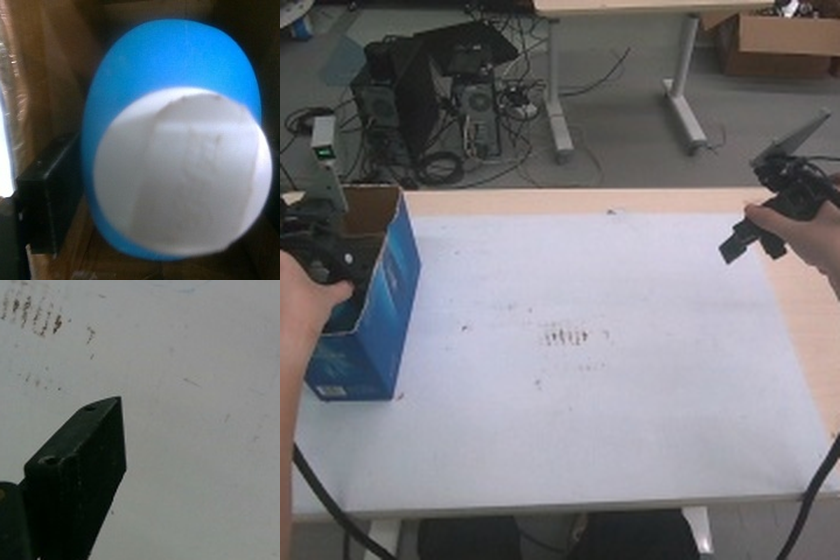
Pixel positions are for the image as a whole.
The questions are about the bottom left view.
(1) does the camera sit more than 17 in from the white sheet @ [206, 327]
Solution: no
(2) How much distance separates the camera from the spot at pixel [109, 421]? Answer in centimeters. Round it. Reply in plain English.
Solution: The distance between the lens and the spot at pixel [109, 421] is 10 cm.
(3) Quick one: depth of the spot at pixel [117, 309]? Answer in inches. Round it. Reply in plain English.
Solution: The spot at pixel [117, 309] has a depth from the camera of 12 in.
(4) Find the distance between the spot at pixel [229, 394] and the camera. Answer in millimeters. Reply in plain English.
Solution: From the viewpoint of this photo, the spot at pixel [229, 394] is 269 mm away.
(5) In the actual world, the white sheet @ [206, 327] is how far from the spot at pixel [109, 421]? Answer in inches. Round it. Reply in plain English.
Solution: Taking depth into account, the white sheet @ [206, 327] and the spot at pixel [109, 421] are 8 in apart.
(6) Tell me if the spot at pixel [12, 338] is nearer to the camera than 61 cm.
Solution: yes
